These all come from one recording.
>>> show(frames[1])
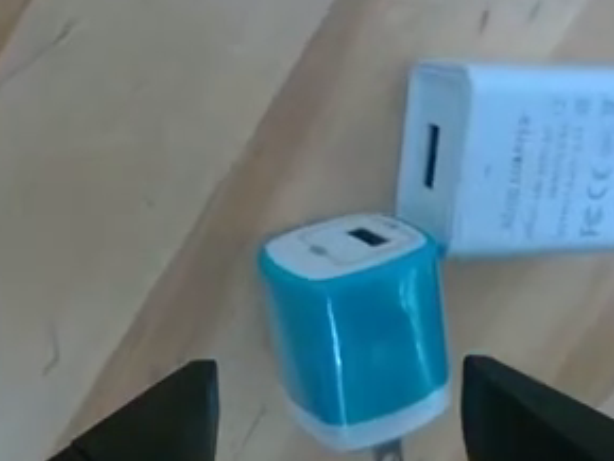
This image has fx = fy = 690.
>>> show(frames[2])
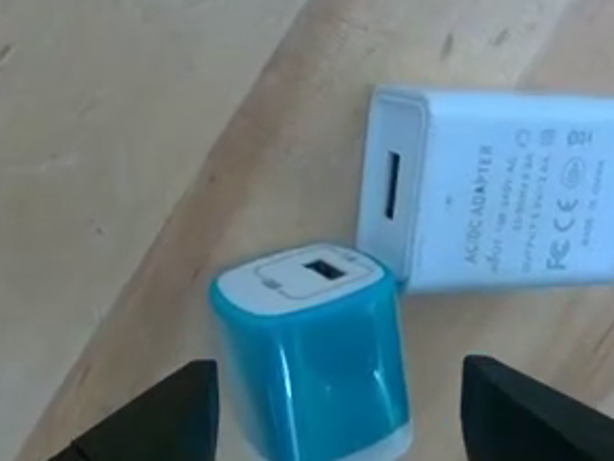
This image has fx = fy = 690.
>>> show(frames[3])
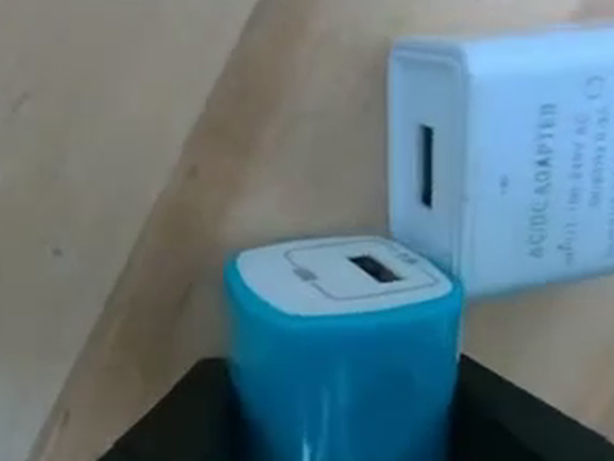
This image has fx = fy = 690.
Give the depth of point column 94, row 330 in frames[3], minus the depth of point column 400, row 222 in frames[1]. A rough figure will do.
-3 cm
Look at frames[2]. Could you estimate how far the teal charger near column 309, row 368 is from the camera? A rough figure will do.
about 11 cm
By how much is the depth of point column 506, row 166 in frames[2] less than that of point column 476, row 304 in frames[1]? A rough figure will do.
4 cm
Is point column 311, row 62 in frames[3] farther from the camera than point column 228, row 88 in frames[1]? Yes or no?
no
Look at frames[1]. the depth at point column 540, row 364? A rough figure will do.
about 17 cm
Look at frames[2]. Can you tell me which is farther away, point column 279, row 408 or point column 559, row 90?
point column 559, row 90
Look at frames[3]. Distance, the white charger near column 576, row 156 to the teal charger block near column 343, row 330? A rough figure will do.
about 4 cm
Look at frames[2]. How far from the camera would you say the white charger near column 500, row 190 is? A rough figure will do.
about 12 cm
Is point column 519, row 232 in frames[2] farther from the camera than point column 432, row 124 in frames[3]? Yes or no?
yes
